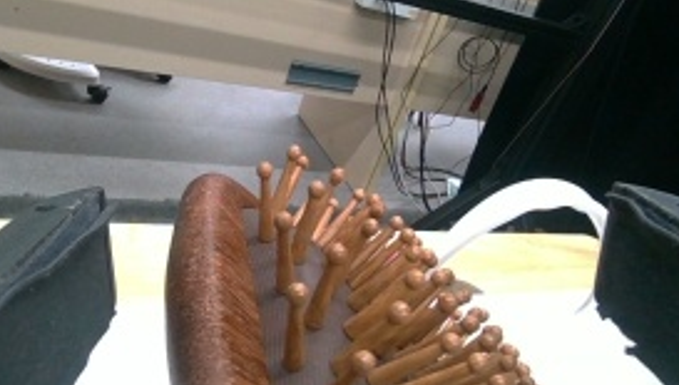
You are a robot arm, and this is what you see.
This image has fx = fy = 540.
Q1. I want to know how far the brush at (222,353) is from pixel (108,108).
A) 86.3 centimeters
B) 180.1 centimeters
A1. B)

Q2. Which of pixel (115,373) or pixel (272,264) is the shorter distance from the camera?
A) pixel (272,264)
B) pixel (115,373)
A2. A)

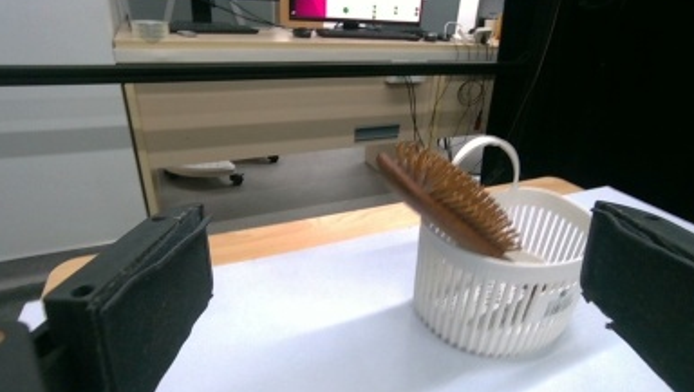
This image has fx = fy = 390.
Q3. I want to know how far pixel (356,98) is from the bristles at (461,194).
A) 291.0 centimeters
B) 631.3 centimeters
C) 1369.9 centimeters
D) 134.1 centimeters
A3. D)

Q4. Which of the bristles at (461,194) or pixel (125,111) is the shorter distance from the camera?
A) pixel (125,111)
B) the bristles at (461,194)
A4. B)

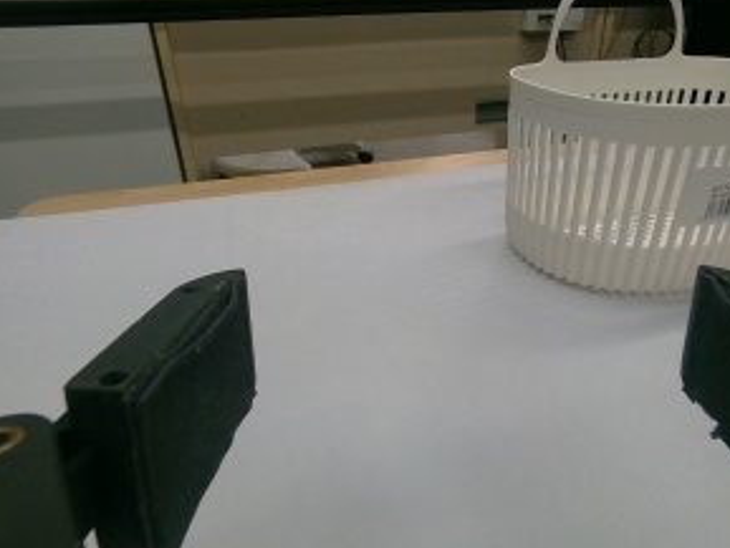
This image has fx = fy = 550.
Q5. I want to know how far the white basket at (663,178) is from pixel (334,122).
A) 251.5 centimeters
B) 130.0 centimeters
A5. B)

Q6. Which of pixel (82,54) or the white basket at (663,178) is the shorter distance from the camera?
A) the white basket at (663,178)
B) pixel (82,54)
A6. A)

